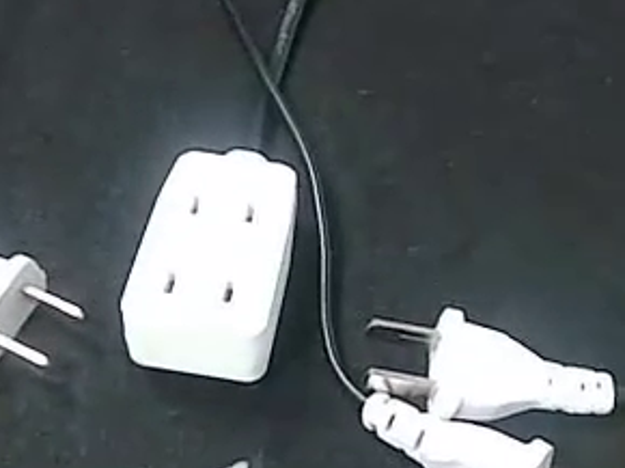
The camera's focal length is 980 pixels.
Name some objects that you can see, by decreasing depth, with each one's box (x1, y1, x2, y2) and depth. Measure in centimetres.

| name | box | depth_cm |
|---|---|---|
| white electrical plug | [366, 308, 616, 423] | 20.0 |
| white plastic adapter | [121, 149, 297, 382] | 19.5 |

